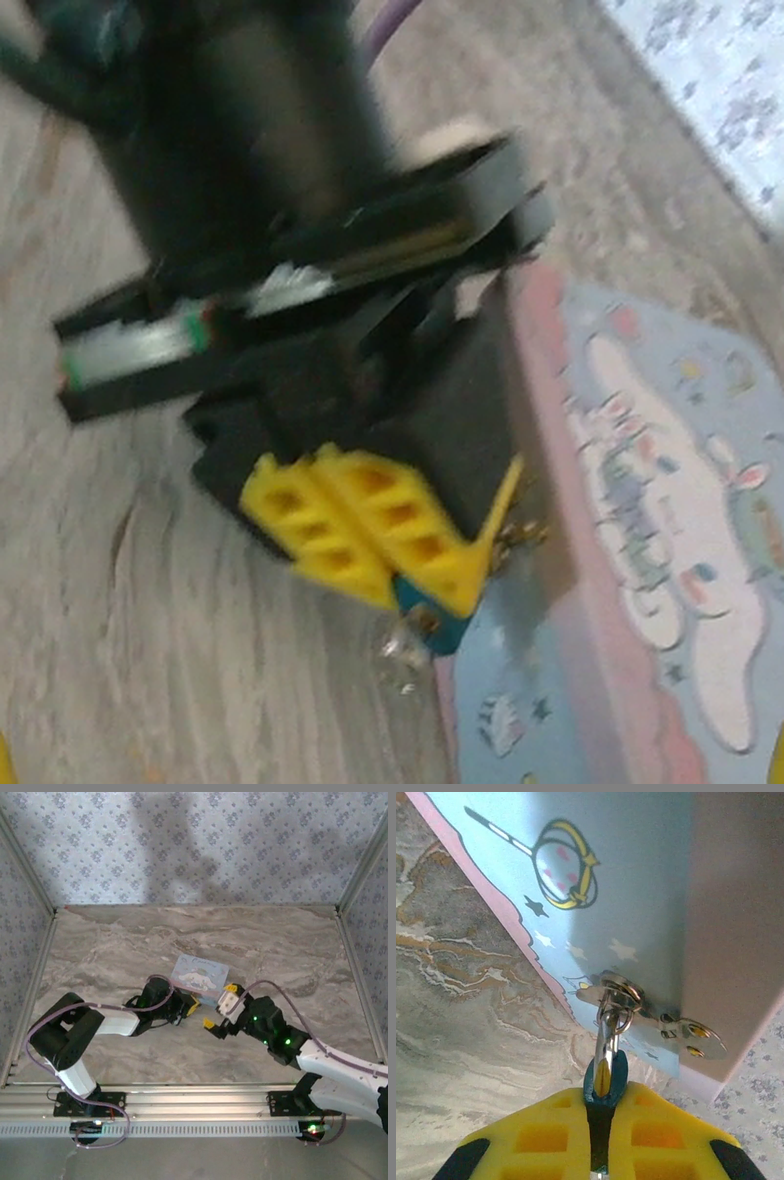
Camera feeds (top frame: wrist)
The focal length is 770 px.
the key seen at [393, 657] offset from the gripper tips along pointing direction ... 116 millimeters
